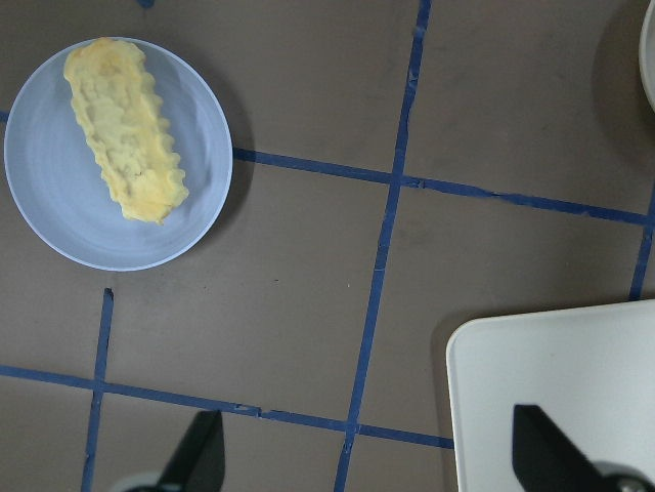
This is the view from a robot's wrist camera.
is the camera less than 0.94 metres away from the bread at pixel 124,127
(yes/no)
Yes

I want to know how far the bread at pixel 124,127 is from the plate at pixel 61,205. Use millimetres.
It's about 109 millimetres.

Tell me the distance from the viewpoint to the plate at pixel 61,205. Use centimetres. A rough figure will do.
43 centimetres or so.

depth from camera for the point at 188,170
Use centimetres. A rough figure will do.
44 centimetres, roughly.

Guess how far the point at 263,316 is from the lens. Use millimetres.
Roughly 446 millimetres.

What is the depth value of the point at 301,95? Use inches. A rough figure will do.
Roughly 17 inches from the viewpoint.

